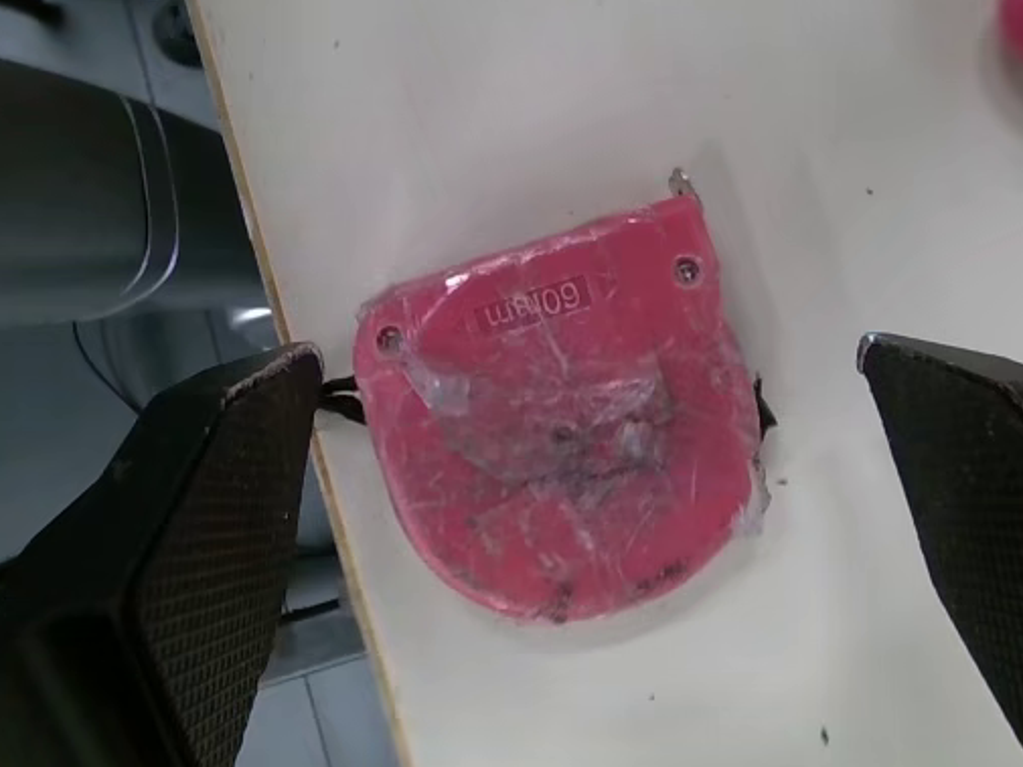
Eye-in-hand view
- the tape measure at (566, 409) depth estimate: 11 centimetres.
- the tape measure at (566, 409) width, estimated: 6 centimetres.
